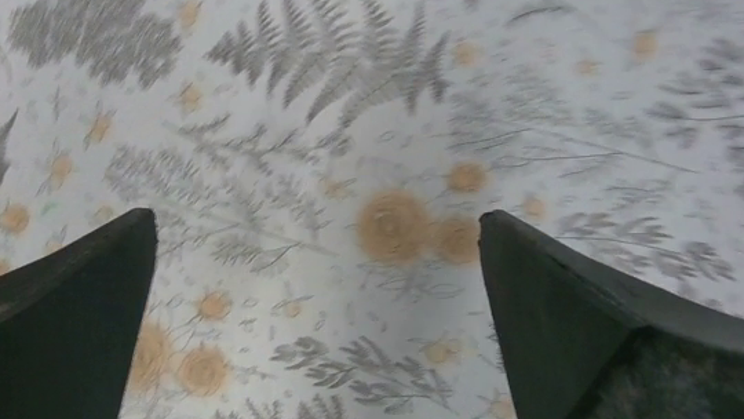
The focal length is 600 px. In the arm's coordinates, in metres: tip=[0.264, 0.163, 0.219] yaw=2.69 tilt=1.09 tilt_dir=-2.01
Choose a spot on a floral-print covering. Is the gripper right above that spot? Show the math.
Floral-print covering: pixel (320, 31)
Going straight down, the gripper lands at: (334, 254)
Offset right in the image ≈ -0.009 m
Offset up in the image ≈ 0.145 m
Image right, in the arm's axes = (cos(yaw), sin(yaw)) = (cos(2.69), sin(2.69)) = (-0.900, 0.436)
Image up, in the arm's axes = (-sin(yaw), cos(yaw)) = (-0.436, -0.900)
Move = offset right · image right + offset up · image up = -0.009 · (-0.900, 0.436) + 0.145 · (-0.436, -0.900) = (-0.055, -0.134) m
New position = tip + move = (0.264, 0.163) + (-0.055, -0.134) = (0.209, 0.029) m
Distance to move = √((-0.055)² + (-0.134)²) = 0.145 m
Lined up (within 0.02 m)? 0.145 ≥ 0.02, so no
